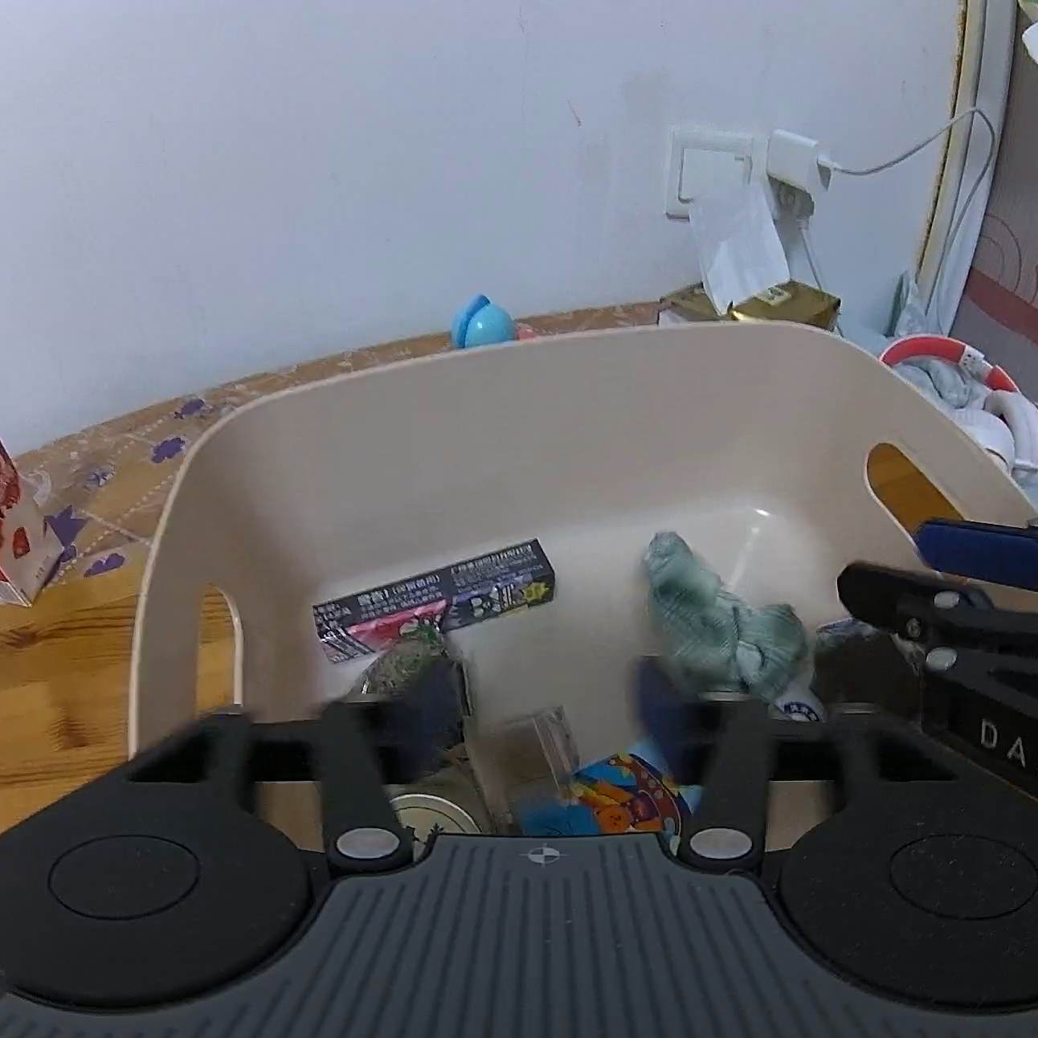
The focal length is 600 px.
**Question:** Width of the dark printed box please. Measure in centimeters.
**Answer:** Roughly 2.7 cm.

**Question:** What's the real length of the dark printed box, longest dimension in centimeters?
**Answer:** It measures roughly 11.0 cm.

